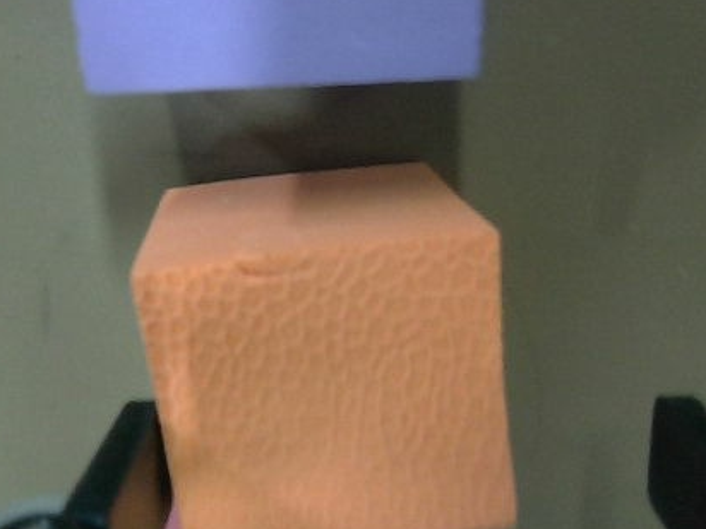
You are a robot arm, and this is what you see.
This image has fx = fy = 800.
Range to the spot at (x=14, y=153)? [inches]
7.3
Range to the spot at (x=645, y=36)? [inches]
7.1
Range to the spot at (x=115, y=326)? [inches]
7.9
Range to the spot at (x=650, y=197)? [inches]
7.6
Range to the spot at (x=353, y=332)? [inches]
5.2
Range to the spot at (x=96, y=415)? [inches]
8.2
